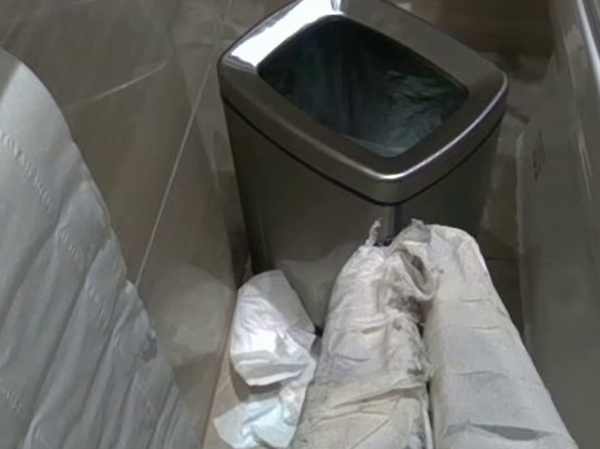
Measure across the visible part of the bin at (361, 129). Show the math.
True size ≈ 26.3 cm
Edge pixels: (243, 200), (483, 57)
Size in pixels = √((483 - 243)² + (200 - 57)²) = 279 px
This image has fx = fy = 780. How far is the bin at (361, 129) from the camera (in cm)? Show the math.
Depth = focal length · true size / size in pixels = 780 · 26.3 / 279 = 73.5 cm
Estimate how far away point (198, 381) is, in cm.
78.0
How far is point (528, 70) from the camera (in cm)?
113.4
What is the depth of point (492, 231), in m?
0.949
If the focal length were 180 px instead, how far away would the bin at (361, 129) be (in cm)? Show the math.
Depth = focal length · true size / size in pixels = 180 · 26.3 / 279 = 17.0 cm
